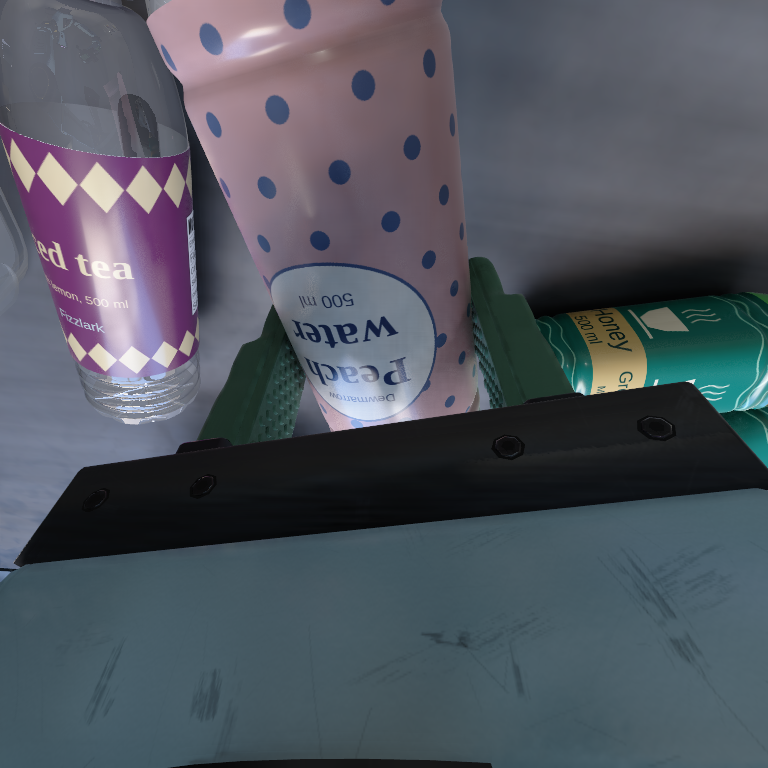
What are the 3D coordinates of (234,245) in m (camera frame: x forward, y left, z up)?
(0.221, 0.084, 0.077)

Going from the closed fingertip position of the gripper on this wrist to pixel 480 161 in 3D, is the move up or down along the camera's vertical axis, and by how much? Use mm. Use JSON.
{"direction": "up", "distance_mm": 77}

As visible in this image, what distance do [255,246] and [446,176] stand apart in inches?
1.87

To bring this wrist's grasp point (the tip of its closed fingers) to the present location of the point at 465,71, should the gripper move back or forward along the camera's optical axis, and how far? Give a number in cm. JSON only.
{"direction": "forward", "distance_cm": 2.1}

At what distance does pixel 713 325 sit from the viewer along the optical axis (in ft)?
0.681

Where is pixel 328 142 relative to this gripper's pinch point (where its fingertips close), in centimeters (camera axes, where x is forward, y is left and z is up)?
(-7.6, 1.0, 1.3)

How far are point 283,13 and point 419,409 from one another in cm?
9.2

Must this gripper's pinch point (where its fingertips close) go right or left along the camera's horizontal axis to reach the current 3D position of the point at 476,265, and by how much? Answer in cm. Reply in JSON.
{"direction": "right", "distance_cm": 3.1}

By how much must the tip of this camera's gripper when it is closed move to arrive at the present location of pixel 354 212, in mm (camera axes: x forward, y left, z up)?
(-68, 6, 4)

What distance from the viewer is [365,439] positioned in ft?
0.220

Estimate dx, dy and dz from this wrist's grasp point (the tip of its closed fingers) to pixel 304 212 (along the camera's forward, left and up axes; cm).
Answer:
(-6.8, 1.6, 0.4)

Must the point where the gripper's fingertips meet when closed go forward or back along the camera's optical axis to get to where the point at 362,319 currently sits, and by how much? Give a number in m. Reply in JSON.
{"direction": "back", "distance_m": 0.052}

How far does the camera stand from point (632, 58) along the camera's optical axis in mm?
167

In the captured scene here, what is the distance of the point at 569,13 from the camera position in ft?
0.519

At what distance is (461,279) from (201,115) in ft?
0.226

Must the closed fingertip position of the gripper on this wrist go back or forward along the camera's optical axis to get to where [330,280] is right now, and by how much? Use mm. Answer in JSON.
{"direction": "back", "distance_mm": 58}

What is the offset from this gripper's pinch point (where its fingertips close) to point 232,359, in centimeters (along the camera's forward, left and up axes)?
(12.5, 10.5, -1.5)

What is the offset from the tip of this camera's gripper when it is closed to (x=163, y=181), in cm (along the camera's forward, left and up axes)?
(0.9, 8.8, 4.9)

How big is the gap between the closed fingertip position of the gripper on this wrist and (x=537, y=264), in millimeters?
124

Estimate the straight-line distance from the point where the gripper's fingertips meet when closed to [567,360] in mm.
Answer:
117
